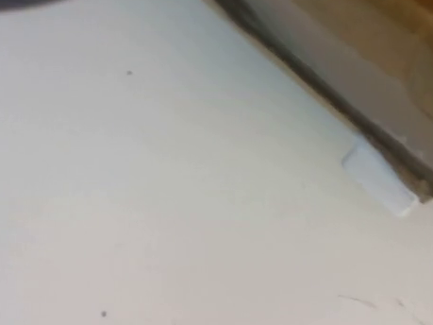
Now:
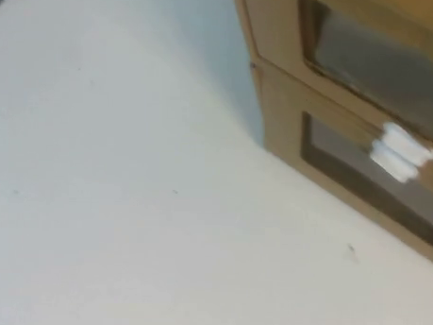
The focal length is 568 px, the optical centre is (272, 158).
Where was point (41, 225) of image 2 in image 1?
out of view
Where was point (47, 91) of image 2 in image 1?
out of view
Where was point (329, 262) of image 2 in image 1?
[344, 185]
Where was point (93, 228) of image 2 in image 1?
[17, 110]
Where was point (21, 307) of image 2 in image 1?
out of view
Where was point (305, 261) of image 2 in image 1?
[311, 181]
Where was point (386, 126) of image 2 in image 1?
moved
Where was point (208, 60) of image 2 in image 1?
out of view
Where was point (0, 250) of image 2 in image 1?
out of view
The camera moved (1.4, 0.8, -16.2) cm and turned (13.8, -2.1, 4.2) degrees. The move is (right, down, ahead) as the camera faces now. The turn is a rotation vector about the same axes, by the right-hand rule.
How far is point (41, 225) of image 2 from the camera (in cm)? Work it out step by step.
In image 1: out of view, so can't triangulate
Estimated depth ≈ 58.0 cm
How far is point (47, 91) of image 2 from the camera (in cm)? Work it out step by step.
In image 1: out of view, so can't triangulate
Estimated depth ≈ 65.6 cm
